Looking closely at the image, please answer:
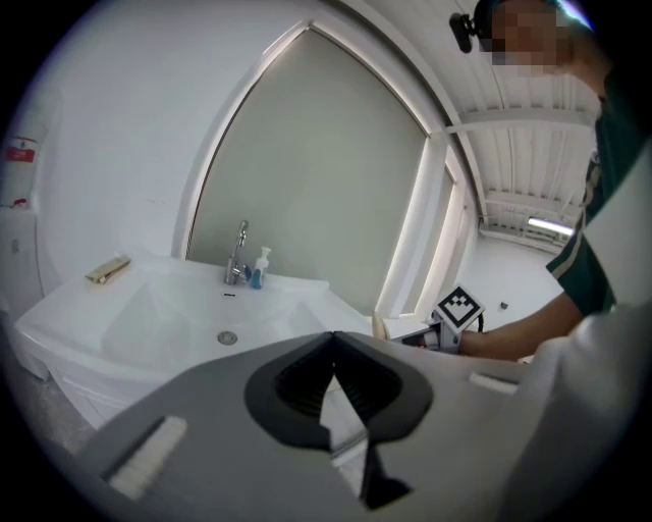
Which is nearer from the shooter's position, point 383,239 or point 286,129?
point 286,129

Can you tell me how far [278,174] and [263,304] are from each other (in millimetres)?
648

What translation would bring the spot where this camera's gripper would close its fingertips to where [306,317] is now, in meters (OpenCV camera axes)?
(-0.099, 0.182, 0.488)

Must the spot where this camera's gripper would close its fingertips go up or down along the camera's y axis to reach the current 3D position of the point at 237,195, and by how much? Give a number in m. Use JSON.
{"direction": "up", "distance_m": 0.369}

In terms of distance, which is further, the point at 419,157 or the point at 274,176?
the point at 419,157

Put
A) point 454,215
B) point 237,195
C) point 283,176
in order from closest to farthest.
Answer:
point 237,195 < point 283,176 < point 454,215

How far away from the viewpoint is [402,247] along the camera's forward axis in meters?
1.447

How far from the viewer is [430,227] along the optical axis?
1.414 metres

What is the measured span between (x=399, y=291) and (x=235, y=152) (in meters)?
1.622

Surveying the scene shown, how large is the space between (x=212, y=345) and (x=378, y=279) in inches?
53.07

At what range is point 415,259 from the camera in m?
1.383

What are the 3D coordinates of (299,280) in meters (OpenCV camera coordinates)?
(-0.153, 0.110, 0.780)

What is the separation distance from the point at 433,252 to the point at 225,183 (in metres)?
2.484

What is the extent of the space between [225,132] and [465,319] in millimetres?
1061

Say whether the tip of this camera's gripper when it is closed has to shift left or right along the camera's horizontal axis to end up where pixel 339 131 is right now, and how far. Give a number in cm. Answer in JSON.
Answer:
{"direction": "right", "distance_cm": 6.4}

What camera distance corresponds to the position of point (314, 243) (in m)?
0.952

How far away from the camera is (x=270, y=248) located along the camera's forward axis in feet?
2.662

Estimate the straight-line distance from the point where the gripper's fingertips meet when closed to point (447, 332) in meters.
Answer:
0.206

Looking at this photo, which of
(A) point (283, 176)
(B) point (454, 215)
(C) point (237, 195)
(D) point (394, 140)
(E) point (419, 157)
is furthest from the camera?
(B) point (454, 215)

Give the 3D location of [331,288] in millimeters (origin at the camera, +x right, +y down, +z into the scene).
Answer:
(23, 210, 1125)

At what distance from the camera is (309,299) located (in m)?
0.714

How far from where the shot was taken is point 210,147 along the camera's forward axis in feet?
1.609

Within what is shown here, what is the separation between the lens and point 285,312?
64.5cm

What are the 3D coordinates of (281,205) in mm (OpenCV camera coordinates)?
(-253, -294, 786)

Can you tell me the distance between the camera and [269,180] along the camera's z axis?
2.350 feet

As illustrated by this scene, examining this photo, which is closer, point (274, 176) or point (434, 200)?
point (274, 176)

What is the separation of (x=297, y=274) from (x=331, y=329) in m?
0.501
